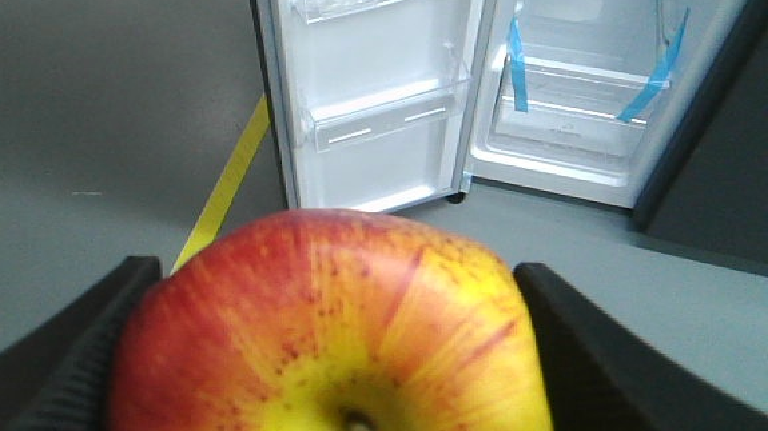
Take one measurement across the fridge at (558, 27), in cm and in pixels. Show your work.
True span ~ 74.9 cm
Opposite edges: (255, 27), (732, 27)
Span in pixels = 732 - 255 = 477 px
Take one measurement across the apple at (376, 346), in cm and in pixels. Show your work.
True span ~ 5.9 cm
Opposite edges: (118, 346), (534, 346)
Span in pixels = 534 - 118 = 416 px
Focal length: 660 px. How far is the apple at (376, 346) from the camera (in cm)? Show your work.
Distance from the camera = focal length * true span / span in pixels = 660 * 5.9 / 416 = 9.4 cm
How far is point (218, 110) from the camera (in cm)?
170.4
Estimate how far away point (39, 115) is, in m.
1.72
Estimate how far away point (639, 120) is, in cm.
129.2
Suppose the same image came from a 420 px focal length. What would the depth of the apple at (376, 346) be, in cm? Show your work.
Distance from the camera = focal length * true span / span in pixels = 420 * 5.9 / 416 = 6.0 cm
